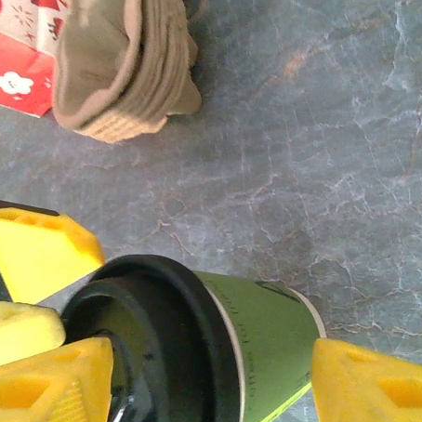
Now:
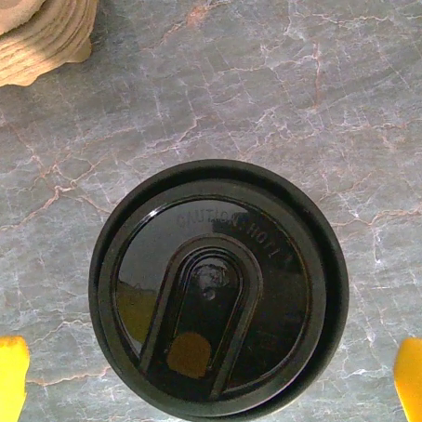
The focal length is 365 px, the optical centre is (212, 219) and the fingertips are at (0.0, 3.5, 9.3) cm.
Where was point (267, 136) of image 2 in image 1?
[339, 204]
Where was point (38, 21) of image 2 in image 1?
[126, 98]
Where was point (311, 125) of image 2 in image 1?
[396, 199]
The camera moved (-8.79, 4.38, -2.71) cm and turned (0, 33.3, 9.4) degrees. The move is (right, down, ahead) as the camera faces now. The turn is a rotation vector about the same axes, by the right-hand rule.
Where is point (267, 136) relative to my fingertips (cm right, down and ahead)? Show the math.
Match in image 1: (339, 204)
Lens distortion: small
With the camera's turn undone = (339, 204) rotated by (0, -33.3, -9.4) degrees = (117, 202)
Shift in x = 117 - 267 = -150 px
Pixels from centre = 117 - 212 = -95 px
Depth = (focal length * move right - pixels from centre * move ahead) / shift = (365 * (-8.79) - (-95) * (-2.71)) / (-150) = (-3208.35 - 257.45) / (-150) = -3465.8 / (-150) = 23.1 cm
Right of the camera = (x - centre x) * depth / focal length = (267 - 212) * 23.1 / 365 = 3.5 cm
Down from the camera = (y - centre y) * depth / focal length = (136 - 219) * 23.1 / 365 = -5.3 cm
Offset = (right, down, depth) - fingertips = (3.5, -5.3, 23.1) - (0.0, 3.5, 9.3) = (3.5, -8.8, 13.8) cm
Between the fingers? no
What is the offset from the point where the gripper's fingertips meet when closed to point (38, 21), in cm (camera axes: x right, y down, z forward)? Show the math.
Match in image 1: (126, 98)
Lens distortion: small
With the camera's turn undone = (126, 98) rotated by (0, -33.3, -9.4) degrees = (-205, 90)
Shift in x = -205 - 38 = -243 px
Pixels from centre = -205 - 212 = -417 px
Depth = (focal length * move right - pixels from centre * move ahead) / shift = (365 * (-8.79) - (-417) * (-2.71)) / (-243) = (-3208.35 - 1130.07) / (-243) = -4338.42 / (-243) = 17.9 cm
Right of the camera = (x - centre x) * depth / focal length = (38 - 212) * 17.9 / 365 = -8.5 cm
Down from the camera = (y - centre y) * depth / focal length = (21 - 219) * 17.9 / 365 = -9.7 cm
Offset = (right, down, depth) - fingertips = (-8.5, -9.7, 17.9) - (0.0, 3.5, 9.3) = (-8.5, -13.2, 8.6) cm
Between the fingers? no
